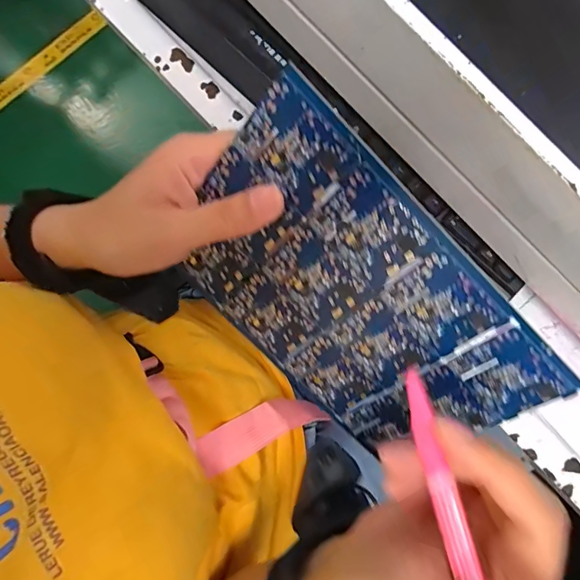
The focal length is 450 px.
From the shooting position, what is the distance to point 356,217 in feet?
0.643

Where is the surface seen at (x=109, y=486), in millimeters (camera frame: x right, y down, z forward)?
(-85, 95, 234)

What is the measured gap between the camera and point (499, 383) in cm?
20.6

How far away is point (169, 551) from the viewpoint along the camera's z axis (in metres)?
0.240

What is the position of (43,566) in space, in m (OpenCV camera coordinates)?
(-0.095, 0.109, 0.195)

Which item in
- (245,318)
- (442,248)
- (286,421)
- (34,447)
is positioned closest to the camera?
(442,248)

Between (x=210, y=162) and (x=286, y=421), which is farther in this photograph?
(x=286, y=421)

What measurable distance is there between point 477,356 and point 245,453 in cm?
21.8

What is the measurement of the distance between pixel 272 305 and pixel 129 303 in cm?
10.0

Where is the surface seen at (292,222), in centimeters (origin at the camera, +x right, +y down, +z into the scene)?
(0.3, -3.2, 21.5)

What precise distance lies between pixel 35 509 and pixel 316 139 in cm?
19.1

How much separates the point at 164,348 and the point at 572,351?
13.49 inches

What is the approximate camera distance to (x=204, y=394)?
372mm

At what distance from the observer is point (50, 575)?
196mm

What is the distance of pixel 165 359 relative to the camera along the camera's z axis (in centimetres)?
38.4

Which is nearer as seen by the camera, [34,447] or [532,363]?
[532,363]

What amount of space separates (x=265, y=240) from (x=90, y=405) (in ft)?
0.403

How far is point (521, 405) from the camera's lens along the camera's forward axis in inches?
8.17

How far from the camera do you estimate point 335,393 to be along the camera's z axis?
0.855 ft

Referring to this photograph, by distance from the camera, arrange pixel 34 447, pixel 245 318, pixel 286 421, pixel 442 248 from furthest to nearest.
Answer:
pixel 286 421 → pixel 245 318 → pixel 34 447 → pixel 442 248

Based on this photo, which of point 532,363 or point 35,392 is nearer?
point 532,363

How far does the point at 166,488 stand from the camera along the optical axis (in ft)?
0.849

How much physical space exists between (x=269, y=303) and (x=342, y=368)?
2.16 inches
